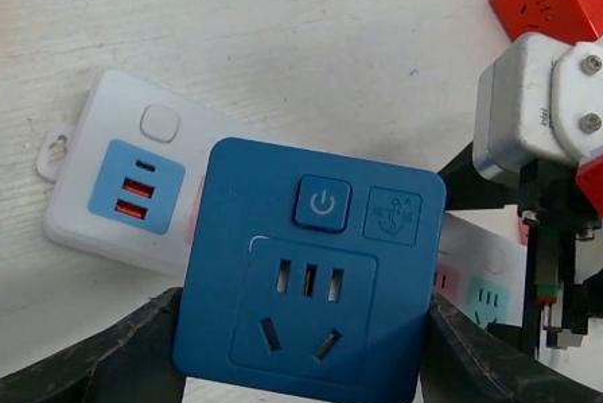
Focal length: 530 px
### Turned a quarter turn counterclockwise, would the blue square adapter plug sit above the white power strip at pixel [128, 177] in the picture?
Yes

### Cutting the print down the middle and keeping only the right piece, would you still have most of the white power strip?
No

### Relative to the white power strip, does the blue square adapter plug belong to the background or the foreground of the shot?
The foreground

